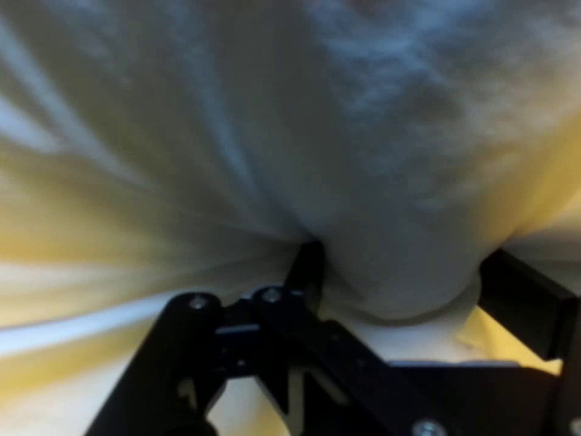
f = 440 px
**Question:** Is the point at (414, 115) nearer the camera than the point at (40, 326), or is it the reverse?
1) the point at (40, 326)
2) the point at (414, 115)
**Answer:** 2)

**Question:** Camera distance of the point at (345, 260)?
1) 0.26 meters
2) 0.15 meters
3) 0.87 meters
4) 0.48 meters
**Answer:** 2)

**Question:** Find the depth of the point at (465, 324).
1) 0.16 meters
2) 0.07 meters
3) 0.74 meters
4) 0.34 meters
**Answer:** 1)

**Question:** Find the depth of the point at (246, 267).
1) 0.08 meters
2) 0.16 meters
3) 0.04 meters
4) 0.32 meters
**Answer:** 2)

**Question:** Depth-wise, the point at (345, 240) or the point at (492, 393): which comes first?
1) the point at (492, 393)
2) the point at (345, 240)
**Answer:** 1)

